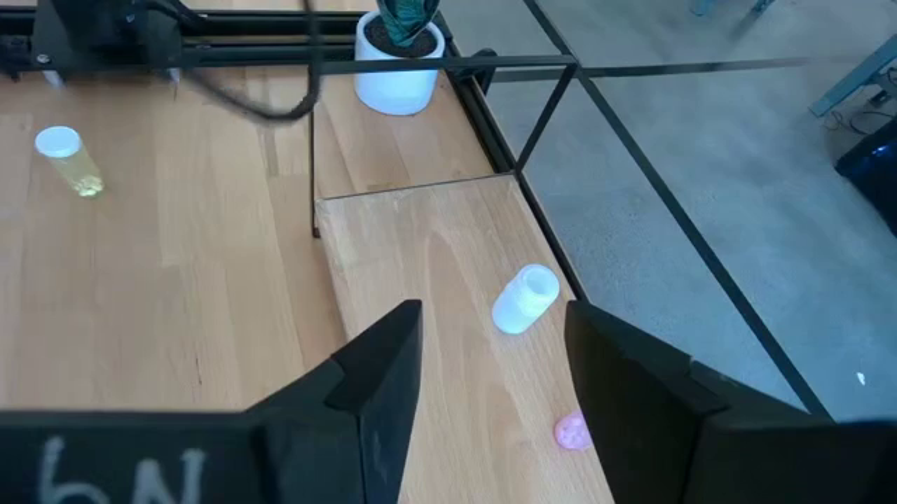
Is the cap seen at (58, 142) inside a full-height crop that spans from the image's left edge to the gripper? yes
Would sliding the white bottle seen at (530, 293) a little leftward in the image bring it nearer to the cap seen at (58, 142)? yes
